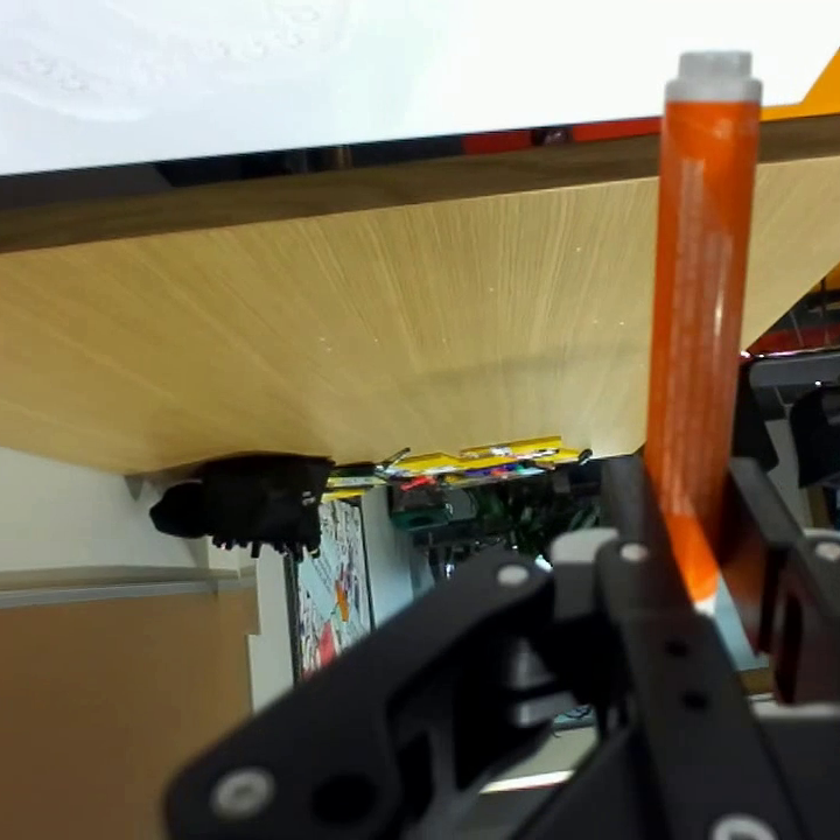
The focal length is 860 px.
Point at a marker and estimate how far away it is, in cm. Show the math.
Location: (705, 281)
Edge pixels: (652, 323), (741, 329)
Size in pixels = sqrt((741 - 652)^2 + (329 - 323)^2) = 89 px
True size: about 1.5 cm
Depth = focal length * true size / size in pixels = 860 * 1.5 / 89 = 14.5 cm
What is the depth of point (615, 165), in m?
0.54
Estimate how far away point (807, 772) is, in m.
0.09
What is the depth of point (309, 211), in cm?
52.9
